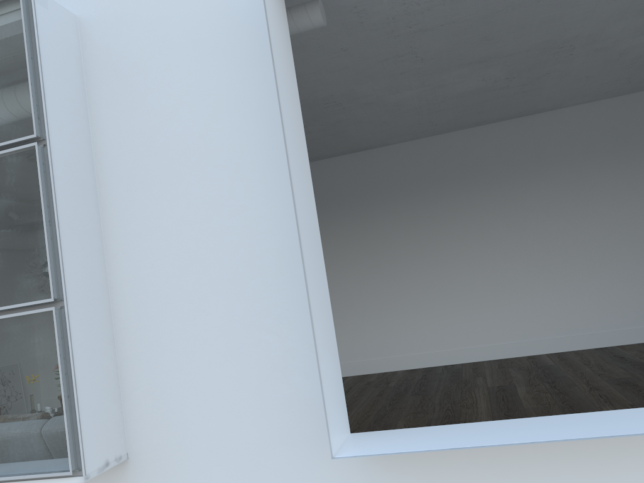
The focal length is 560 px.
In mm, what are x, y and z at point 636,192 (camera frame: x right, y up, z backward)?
(4098, 636, -7276)

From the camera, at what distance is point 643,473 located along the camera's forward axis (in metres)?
2.23

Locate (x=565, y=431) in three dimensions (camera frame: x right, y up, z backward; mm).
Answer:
(911, -713, -2090)

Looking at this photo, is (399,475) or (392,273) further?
(392,273)

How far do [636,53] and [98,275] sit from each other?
227 inches

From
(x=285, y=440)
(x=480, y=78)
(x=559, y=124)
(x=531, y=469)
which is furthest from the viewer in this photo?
(x=559, y=124)

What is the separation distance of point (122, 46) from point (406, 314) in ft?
19.2

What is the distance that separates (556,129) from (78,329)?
6.84 metres

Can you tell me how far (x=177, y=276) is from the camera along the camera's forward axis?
2.80 m

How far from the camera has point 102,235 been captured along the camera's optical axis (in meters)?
2.92

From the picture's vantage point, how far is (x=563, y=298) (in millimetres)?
7432

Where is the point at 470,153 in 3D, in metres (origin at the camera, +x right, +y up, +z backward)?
(2.09, 1.24, -7.83)

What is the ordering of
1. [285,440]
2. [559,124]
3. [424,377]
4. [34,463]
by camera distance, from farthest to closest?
[34,463], [559,124], [424,377], [285,440]

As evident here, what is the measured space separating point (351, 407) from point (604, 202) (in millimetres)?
4342

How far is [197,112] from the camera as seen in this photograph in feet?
9.27

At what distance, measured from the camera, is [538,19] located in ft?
15.3

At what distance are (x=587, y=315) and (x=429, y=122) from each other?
10.8 feet

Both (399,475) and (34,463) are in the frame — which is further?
(34,463)

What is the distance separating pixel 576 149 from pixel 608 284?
1.84 metres

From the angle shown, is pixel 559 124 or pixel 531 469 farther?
pixel 559 124

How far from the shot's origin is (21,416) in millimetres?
16943

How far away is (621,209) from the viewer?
731cm

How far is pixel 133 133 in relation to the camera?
2.91m
